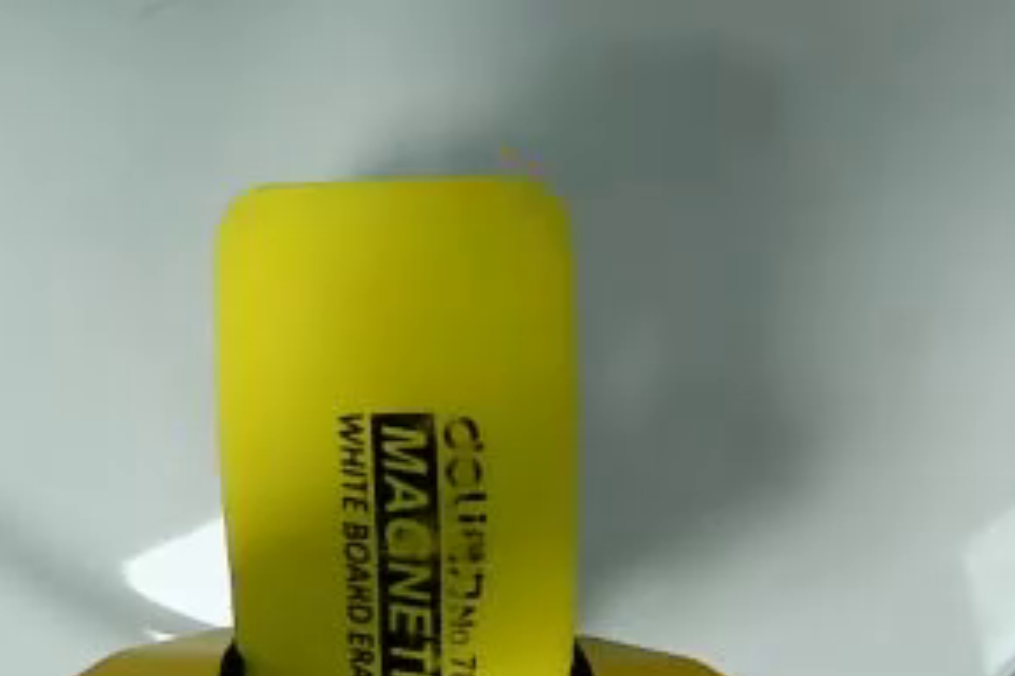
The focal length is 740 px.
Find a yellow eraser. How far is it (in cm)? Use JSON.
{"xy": [393, 309], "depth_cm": 9.0}
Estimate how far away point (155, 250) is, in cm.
15.6
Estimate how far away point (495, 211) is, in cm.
9.1
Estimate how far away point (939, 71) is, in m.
0.151
